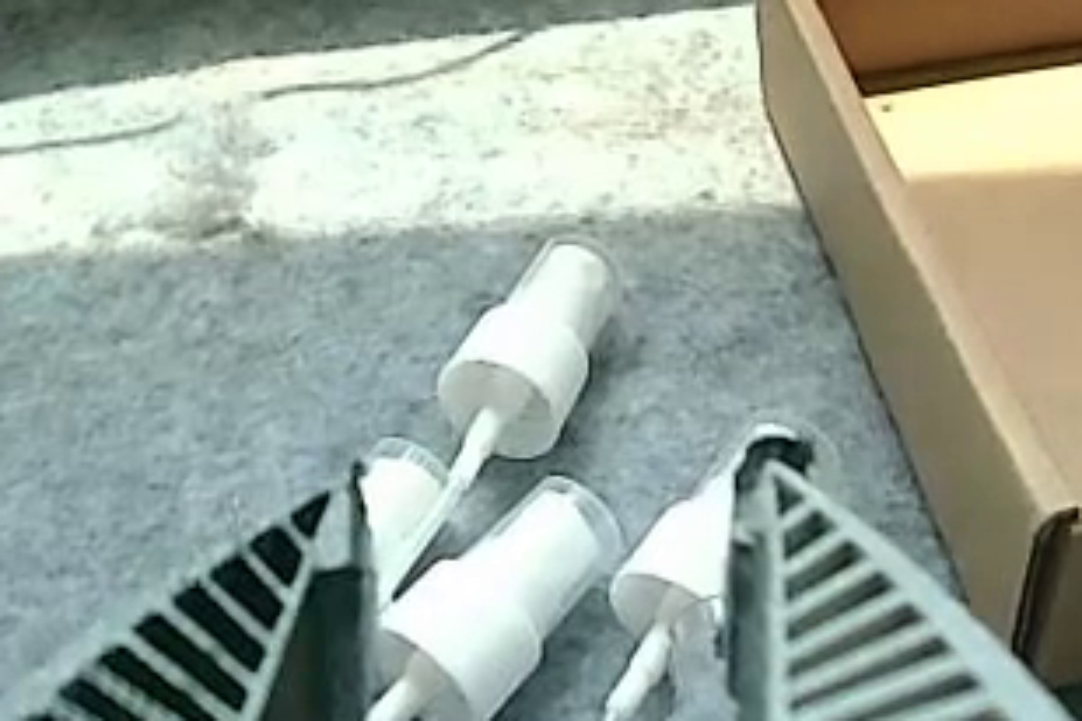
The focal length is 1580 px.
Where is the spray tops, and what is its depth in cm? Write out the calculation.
Position in the image: (498, 614)
Endpoints: (417, 690), (590, 493)
Size in pixels = sqrt((590 - 417)^2 + (690 - 493)^2) = 262 px
Real size: about 4.3 cm
Distance = focal length * real size / size in pixels = 1580 * 4.3 / 262 = 25.9 cm
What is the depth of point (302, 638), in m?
0.117
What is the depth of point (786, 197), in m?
0.318
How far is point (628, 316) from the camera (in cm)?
30.1
